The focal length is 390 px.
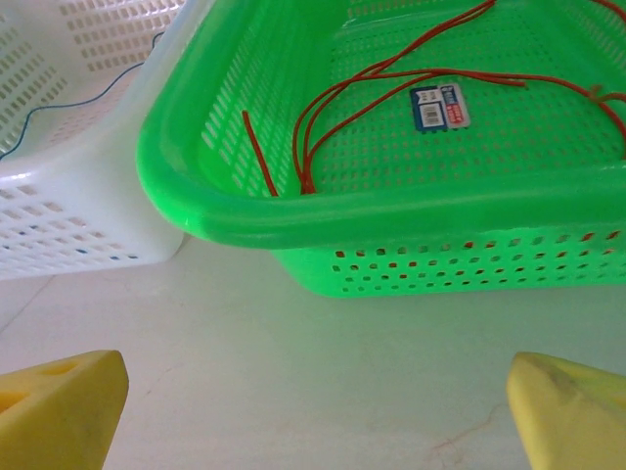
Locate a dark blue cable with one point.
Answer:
(66, 106)

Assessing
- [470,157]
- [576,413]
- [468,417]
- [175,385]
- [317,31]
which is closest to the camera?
[576,413]

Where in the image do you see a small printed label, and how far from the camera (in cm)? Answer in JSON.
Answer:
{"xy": [441, 105], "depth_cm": 26.5}

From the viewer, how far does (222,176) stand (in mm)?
160

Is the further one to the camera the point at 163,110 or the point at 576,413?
the point at 163,110

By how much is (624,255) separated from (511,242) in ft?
0.143

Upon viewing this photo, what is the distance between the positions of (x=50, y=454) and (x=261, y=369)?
0.109 m

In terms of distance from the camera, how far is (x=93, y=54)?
41.5cm

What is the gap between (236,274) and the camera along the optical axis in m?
0.214

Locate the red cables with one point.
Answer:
[385,75]

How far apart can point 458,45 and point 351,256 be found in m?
0.263

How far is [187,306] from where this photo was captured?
206 millimetres

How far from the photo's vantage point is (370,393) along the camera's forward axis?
15.8 cm

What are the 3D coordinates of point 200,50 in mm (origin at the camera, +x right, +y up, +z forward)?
(-53, 88, 182)

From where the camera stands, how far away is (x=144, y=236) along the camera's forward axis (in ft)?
0.643

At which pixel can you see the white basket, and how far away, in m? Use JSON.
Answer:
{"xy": [78, 231], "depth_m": 0.177}

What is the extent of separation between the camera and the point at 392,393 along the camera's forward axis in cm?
15.6

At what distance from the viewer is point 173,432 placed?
164mm

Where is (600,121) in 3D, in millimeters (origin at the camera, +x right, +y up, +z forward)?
(169, 66, 223)

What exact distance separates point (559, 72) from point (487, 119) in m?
0.068

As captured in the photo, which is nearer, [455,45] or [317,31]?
[455,45]
